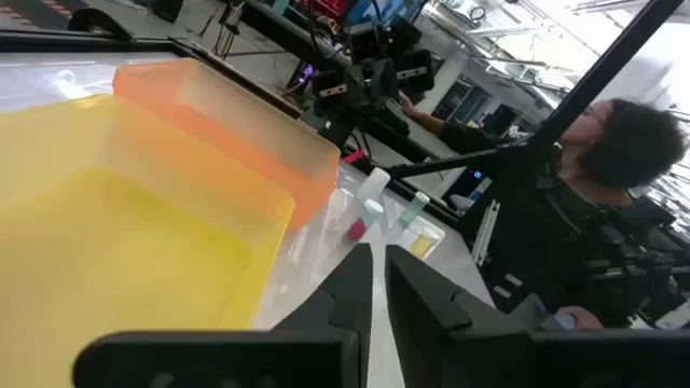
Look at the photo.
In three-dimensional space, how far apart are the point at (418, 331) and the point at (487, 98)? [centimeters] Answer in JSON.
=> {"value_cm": 426}
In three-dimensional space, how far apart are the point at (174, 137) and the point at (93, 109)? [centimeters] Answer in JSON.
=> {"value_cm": 7}
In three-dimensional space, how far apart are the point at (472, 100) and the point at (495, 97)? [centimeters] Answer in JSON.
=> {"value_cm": 24}
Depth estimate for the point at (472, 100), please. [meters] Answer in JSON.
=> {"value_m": 3.93}
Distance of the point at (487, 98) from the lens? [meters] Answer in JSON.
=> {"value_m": 3.88}
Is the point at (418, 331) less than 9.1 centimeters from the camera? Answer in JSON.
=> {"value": true}
